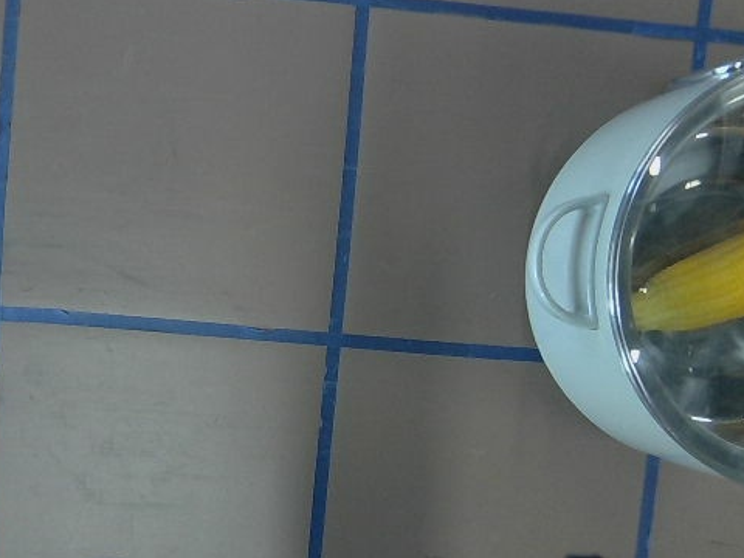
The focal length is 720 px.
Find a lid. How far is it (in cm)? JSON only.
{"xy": [692, 236], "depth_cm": 47.1}
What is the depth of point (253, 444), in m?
0.509
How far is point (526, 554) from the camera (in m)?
0.520
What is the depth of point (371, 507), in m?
0.514
